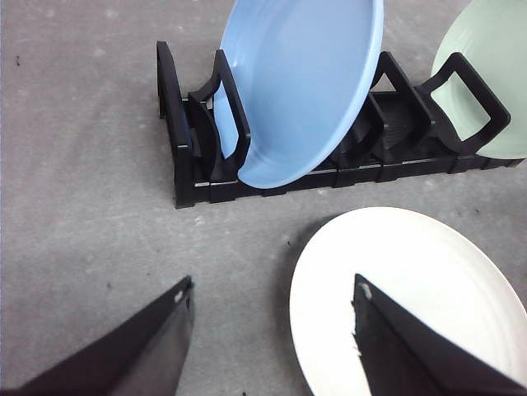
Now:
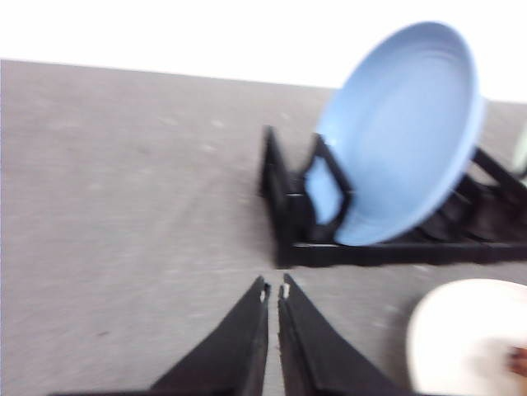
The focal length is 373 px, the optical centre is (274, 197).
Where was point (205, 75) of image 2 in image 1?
out of view
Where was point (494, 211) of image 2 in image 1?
[399, 129]
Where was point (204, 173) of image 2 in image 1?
[95, 90]
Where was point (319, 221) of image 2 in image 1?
[221, 155]
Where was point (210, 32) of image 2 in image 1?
out of view
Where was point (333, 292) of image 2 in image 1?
[233, 228]
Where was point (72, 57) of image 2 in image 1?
out of view
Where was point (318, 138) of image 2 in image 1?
[217, 55]
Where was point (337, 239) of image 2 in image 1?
[237, 176]
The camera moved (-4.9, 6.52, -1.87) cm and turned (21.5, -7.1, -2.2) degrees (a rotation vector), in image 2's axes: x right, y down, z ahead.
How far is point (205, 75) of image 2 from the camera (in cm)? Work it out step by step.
Match in image 1: out of view, so can't triangulate
Depth ~ 69.5 cm
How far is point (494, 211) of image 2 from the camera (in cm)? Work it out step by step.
Match in image 1: (399, 129)
Lens distortion: small
Without the rotation = (399, 129) rotated by (-21.5, 7.1, 2.2) degrees = (454, 277)
Parallax in y = 277 - 211 = 66 px
Pixels from centre = 277 - 197 = 80 px
Depth = (focal length * move down - pixels from centre * move ahead) / parallax = (373 * 6.52 - 80 * (-1.87)) / 66 = (2431.96 - (-149.6)) / 66 = 2581.56 / 66 = 39.1 cm
